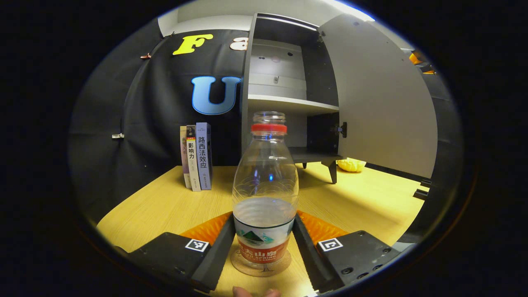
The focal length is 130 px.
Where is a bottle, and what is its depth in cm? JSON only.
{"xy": [266, 178], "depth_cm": 9.9}
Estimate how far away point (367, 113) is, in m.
0.289
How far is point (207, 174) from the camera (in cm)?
41.5
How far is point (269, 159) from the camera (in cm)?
10.2
